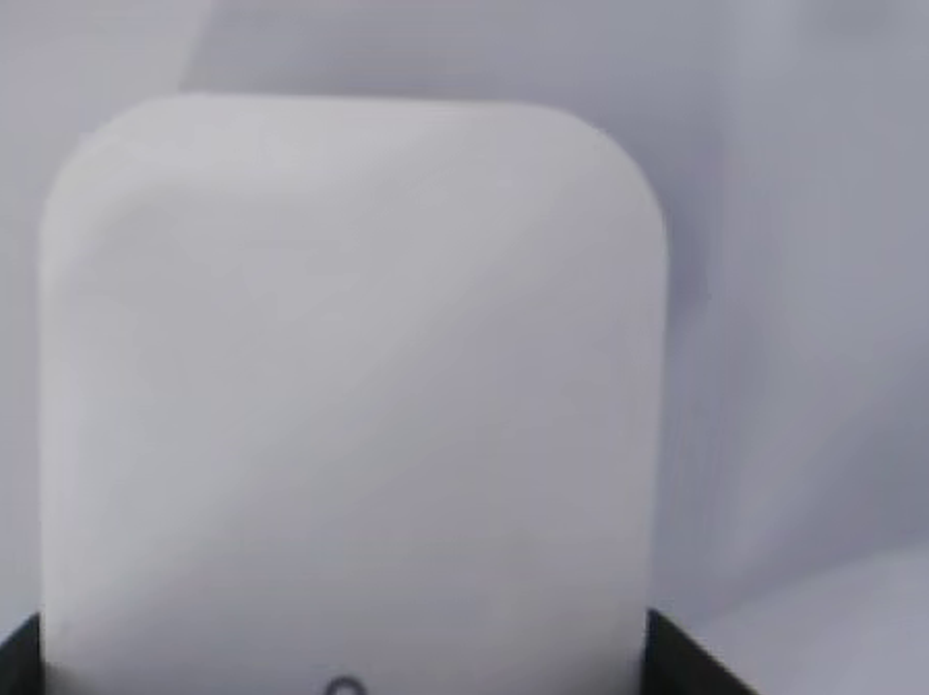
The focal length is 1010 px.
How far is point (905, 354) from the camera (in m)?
0.133
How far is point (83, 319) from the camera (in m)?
0.092
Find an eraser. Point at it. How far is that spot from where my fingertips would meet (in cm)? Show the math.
Where the fingertips would meet: pixel (338, 671), depth ≈ 12.1 cm
Eraser: pixel (344, 518), depth ≈ 9.6 cm
Forward = object depth − fingertip depth = 9.6 − 12.1 = -2.5 cm
Right of the fingertips ≈ 0.1 cm
Down from the fingertips ≈ -2.0 cm
Total distance = √(forward² + right² + down²) = √((-2.5)² + 0.1² + (-2.0)²) = 3.2 cm
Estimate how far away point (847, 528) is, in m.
0.138
